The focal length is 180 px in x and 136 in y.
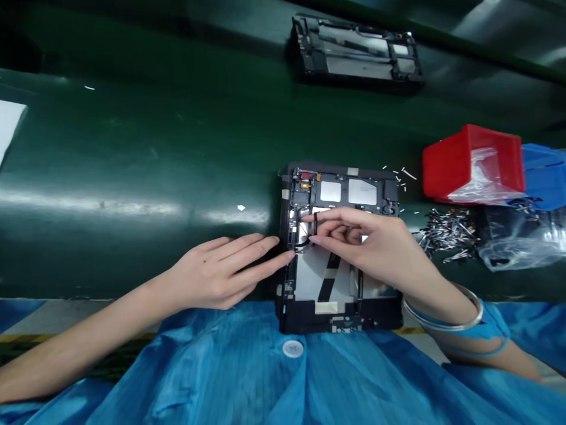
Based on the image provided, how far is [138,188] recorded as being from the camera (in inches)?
8.68

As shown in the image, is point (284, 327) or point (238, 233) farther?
point (238, 233)

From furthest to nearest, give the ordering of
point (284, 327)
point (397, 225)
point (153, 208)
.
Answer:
point (153, 208) → point (284, 327) → point (397, 225)

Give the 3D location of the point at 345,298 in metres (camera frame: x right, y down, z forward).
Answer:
(0.071, 0.133, 0.222)

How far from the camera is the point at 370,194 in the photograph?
0.811 feet

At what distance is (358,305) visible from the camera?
218mm

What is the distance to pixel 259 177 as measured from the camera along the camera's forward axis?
26.4 cm

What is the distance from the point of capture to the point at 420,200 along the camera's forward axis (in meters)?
0.34

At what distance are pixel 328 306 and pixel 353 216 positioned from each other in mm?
141

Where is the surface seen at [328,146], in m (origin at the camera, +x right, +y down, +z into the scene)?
(0.072, -0.142, 0.303)

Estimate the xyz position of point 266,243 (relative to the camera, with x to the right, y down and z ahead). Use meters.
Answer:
(-0.016, 0.039, 0.178)

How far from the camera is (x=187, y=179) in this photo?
9.37 inches

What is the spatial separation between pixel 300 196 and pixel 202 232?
140 mm

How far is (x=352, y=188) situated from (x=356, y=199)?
0.060 feet

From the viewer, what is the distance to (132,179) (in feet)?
0.72

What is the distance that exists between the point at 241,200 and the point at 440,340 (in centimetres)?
32.4

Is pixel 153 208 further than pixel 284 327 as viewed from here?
Yes

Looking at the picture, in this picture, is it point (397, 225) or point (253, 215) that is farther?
point (253, 215)

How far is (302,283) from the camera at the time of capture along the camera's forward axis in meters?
0.20

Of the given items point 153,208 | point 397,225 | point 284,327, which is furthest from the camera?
point 153,208

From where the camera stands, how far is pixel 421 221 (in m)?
0.34

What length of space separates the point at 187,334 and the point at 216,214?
0.644 ft

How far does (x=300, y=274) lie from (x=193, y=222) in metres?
0.16
